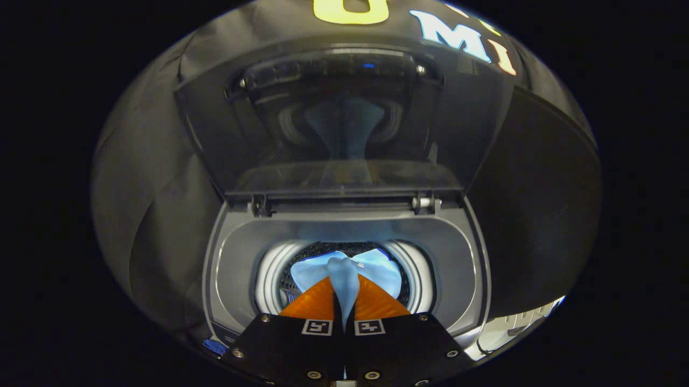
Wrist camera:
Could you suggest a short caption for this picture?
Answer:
Gripper holding light blue cloth over an open machine
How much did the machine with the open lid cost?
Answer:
Can't tell from the photo.
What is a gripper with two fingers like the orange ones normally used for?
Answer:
It is normally used for grasping and moving objects.
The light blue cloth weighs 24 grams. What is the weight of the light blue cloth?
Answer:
The light blue cloth weighs 24 grams.
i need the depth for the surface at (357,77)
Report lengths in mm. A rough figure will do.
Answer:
It's roughly 113 millimetres from the lens.
